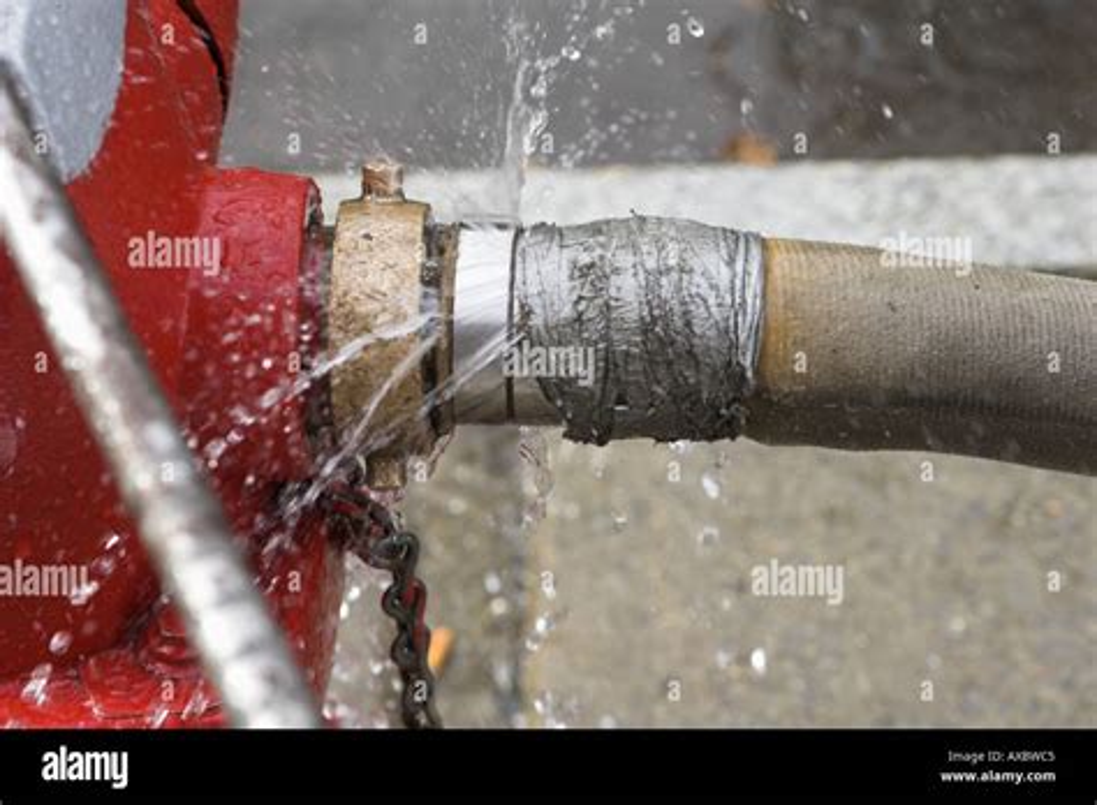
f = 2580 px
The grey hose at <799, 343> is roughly 73 mm across.
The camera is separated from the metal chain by 1042 mm.
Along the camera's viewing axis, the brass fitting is 952 mm out.
